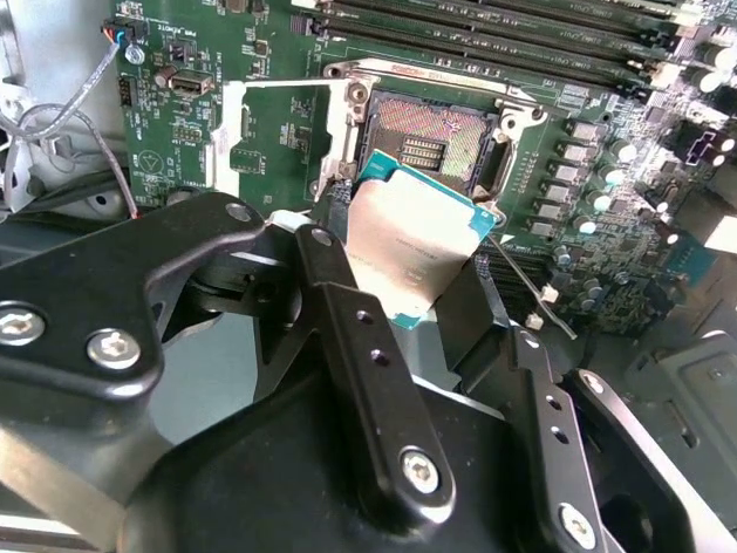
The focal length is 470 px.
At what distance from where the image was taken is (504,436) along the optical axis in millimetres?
87

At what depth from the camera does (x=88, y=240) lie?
0.248 ft

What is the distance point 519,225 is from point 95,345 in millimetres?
221

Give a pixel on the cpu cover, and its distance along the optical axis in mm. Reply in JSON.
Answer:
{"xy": [277, 134], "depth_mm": 221}

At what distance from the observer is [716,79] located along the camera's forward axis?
0.194m

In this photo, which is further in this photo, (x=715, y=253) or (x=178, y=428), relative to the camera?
(x=715, y=253)

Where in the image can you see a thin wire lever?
(529, 284)

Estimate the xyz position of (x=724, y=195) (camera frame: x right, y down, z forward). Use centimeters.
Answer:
(16.9, -3.9, 21.7)

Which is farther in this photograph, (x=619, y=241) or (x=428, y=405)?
(x=619, y=241)

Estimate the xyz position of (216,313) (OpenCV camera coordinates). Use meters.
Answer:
(-0.034, 0.008, 0.104)

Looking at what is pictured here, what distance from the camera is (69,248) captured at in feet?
0.236

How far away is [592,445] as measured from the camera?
0.349 feet

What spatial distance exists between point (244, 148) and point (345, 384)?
0.593 feet

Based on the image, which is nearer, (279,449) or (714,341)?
(279,449)

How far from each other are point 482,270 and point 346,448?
94mm

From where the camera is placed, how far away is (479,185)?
23.1 centimetres

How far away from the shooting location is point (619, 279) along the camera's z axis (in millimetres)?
261

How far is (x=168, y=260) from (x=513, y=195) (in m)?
0.192

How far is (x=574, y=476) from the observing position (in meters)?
0.077
